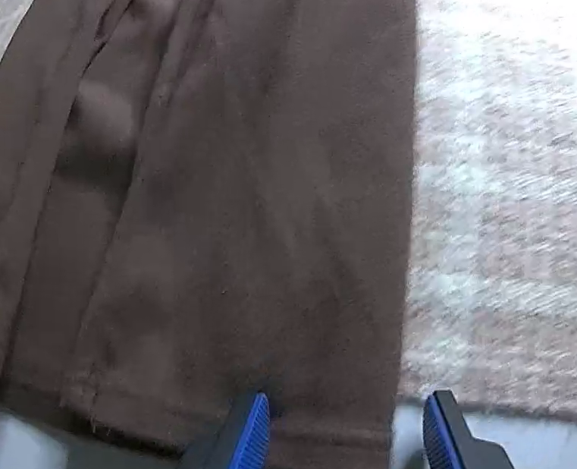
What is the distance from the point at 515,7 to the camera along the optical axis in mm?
189

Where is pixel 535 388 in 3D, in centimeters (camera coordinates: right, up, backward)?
(7.9, -4.9, -12.9)

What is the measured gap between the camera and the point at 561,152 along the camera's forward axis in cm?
15.6

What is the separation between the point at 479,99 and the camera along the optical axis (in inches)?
6.84

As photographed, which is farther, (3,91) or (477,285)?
(3,91)

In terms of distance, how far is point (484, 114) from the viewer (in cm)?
17.1

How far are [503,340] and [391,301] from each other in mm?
41

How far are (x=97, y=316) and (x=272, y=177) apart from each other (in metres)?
0.081

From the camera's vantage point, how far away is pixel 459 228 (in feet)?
0.511

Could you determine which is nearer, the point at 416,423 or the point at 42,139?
the point at 416,423

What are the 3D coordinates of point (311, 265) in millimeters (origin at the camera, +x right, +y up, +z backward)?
(7, -10, -146)

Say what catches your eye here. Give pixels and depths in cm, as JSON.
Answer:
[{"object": "long brown fleece garment", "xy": [222, 139], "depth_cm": 17.2}]

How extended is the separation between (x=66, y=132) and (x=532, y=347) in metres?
0.222

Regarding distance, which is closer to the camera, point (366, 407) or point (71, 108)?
point (366, 407)

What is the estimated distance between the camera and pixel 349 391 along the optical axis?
0.130 metres

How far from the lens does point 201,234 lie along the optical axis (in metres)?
0.161

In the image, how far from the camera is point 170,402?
14.5cm

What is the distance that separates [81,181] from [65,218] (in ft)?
0.060
